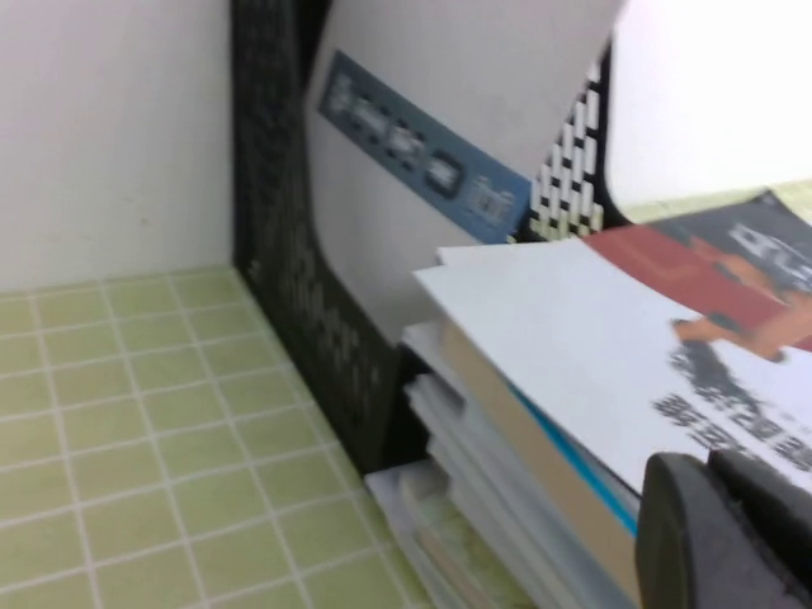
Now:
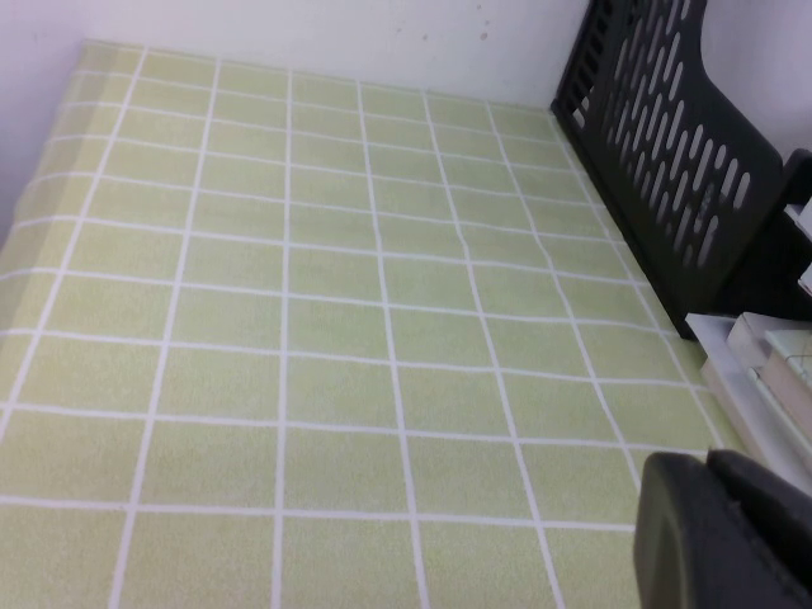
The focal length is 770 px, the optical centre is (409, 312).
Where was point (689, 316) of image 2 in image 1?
[367, 477]
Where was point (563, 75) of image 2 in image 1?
[234, 232]
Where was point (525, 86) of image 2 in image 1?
[202, 249]
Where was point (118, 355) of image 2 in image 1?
out of view
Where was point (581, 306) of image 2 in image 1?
[279, 492]
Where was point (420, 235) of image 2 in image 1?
[116, 469]
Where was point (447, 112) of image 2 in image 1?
[129, 300]
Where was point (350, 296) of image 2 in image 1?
[52, 575]
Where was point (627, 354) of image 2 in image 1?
[323, 531]
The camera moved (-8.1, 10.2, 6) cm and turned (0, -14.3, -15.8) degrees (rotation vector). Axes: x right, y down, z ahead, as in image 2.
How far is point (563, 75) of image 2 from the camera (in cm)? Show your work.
Same point in image 1: (234, 232)
Lens distortion: small
Corrected for the turn = (234, 232) rotated by (0, 14.3, 15.8) degrees = (454, 216)
Disparity in y = 216 - 75 = 141 px
Pixels from centre = 216 - 312 = -96 px
Depth = (focal length * move down - pixels from centre * move ahead) / disparity = (770 * 10.2 - (-96) * 6) / 141 = (7854 - (-576)) / 141 = 8430 / 141 = 59.8 cm
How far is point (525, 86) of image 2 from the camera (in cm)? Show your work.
Same point in image 1: (202, 249)
Lens distortion: small
Corrected for the turn = (202, 249) rotated by (0, 14.3, 15.8) degrees = (421, 225)
Disparity in y = 225 - 86 = 139 px
Pixels from centre = 225 - 312 = -87 px
Depth = (focal length * move down - pixels from centre * move ahead) / disparity = (770 * 10.2 - (-87) * 6) / 139 = (7854 - (-522)) / 139 = 8376 / 139 = 60.3 cm
